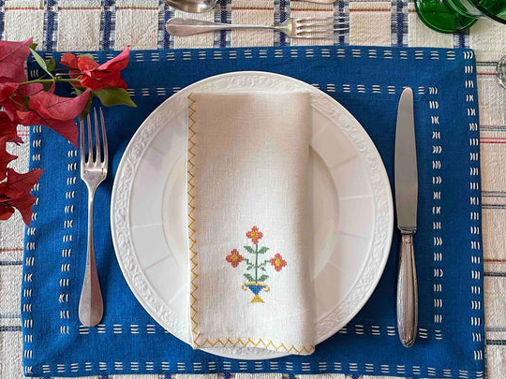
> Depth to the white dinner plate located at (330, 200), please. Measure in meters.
0.792m
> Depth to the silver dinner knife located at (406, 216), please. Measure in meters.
0.784m
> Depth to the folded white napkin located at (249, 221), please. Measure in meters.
0.781m
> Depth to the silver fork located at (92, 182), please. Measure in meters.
0.799m
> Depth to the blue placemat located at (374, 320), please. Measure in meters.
0.795m
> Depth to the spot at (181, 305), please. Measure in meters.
0.781m
